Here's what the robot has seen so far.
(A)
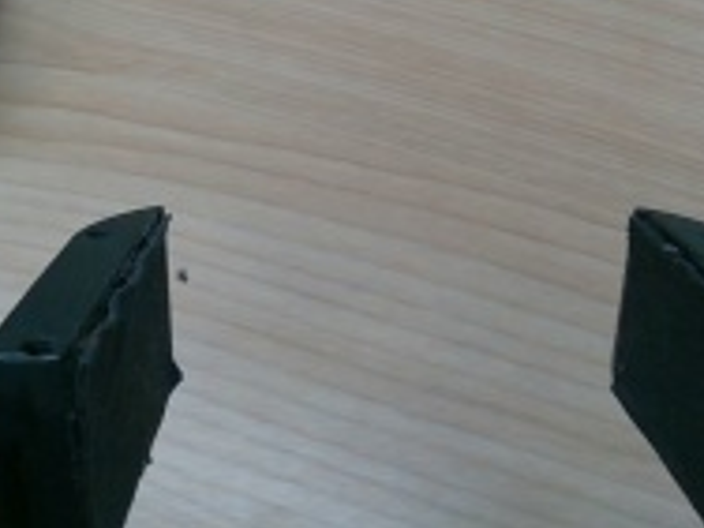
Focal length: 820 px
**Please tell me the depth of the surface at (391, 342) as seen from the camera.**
0.158 m

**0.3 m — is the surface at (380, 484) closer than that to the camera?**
Yes

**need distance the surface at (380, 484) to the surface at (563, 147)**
0.087 m

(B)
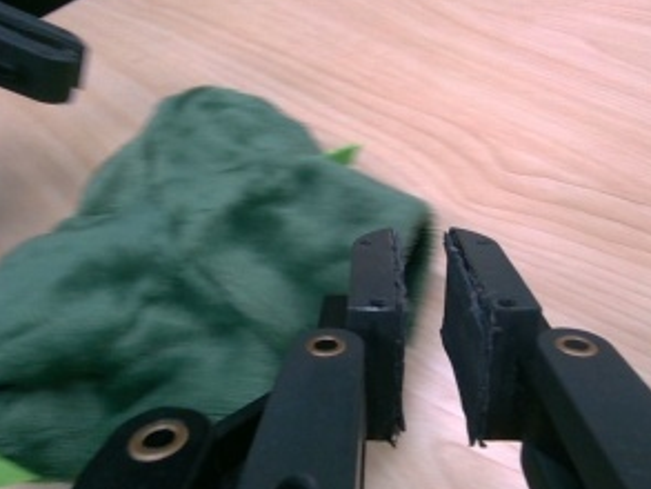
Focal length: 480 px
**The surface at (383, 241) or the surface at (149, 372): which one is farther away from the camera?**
The surface at (149, 372)

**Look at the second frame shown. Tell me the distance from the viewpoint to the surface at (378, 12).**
0.331 m

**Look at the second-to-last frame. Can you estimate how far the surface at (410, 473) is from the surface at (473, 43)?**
0.111 m

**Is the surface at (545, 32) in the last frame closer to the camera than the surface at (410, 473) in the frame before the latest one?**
No

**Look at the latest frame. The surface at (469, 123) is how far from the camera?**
0.242 m

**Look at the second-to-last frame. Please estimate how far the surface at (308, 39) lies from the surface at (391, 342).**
0.088 m

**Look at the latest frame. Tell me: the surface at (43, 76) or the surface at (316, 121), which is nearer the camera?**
The surface at (43, 76)

